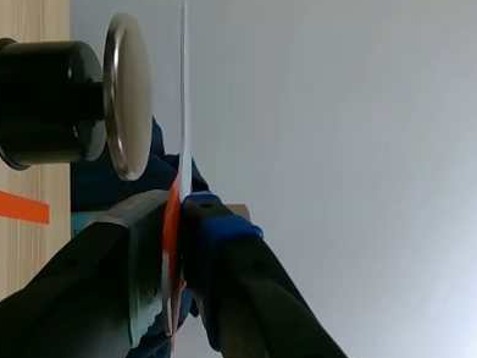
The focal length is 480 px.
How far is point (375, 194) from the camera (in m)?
1.12
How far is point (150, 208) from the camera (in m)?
0.12
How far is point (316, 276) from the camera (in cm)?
127.3
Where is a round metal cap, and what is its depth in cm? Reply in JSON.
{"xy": [125, 65], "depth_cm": 13.2}
